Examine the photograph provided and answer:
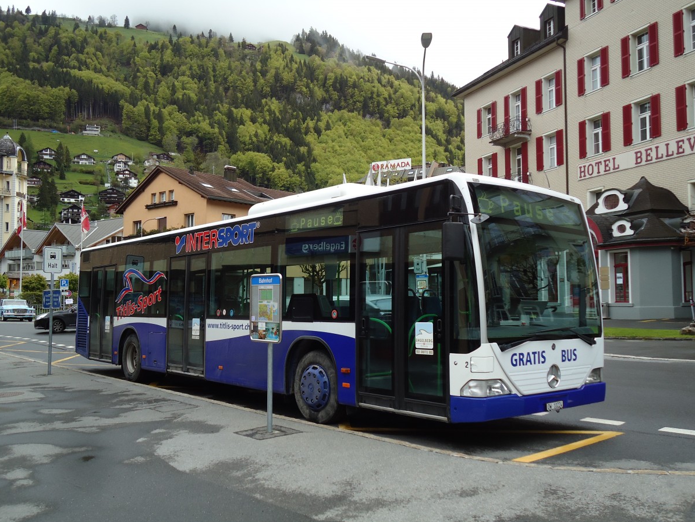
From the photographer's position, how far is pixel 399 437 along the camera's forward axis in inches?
318

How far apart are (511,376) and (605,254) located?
27410 millimetres

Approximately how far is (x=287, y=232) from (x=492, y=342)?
12.9ft

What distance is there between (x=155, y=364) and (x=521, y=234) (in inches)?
335

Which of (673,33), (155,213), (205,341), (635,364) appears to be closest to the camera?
(205,341)

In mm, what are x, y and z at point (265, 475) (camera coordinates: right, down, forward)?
(-753, 1975, 6210)

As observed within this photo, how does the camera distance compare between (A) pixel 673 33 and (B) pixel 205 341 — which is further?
(A) pixel 673 33

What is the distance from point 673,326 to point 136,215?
2099 inches

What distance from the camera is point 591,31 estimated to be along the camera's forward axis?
35.3 metres

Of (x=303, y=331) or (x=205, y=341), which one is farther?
(x=205, y=341)

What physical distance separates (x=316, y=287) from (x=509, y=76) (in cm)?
3603

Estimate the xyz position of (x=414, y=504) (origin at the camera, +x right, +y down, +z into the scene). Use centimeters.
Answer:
(52, 190, 525)

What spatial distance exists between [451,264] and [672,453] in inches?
116

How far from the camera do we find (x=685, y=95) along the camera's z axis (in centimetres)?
2968

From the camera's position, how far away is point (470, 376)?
6872 mm

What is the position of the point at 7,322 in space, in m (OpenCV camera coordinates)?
(-26.21, 4.74, 52.04)

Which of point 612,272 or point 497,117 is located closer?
point 612,272

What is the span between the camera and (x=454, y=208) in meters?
7.15

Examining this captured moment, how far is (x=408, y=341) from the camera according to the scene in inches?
297

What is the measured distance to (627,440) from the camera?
24.8 ft

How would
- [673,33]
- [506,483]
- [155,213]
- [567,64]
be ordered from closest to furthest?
[506,483] → [673,33] → [567,64] → [155,213]

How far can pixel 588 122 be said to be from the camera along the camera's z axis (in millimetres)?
35480

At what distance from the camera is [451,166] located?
7989 centimetres
